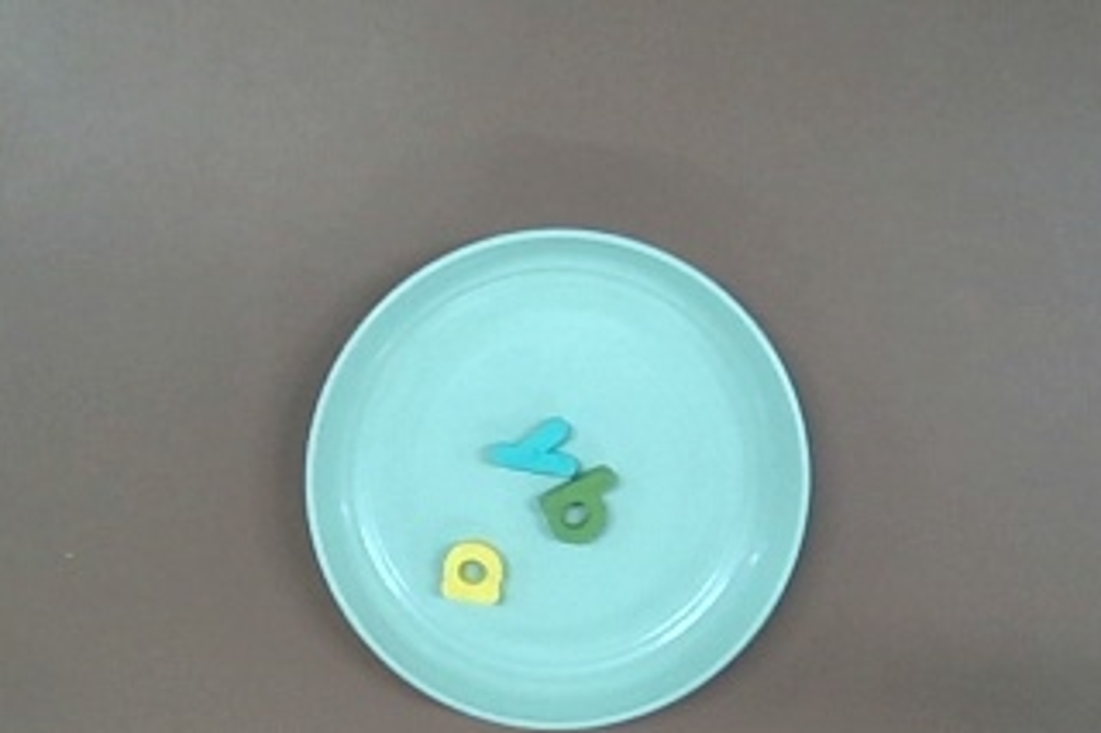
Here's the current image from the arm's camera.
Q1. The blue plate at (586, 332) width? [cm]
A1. 19.6 centimeters

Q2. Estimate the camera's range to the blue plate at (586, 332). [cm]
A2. 53.2 centimeters

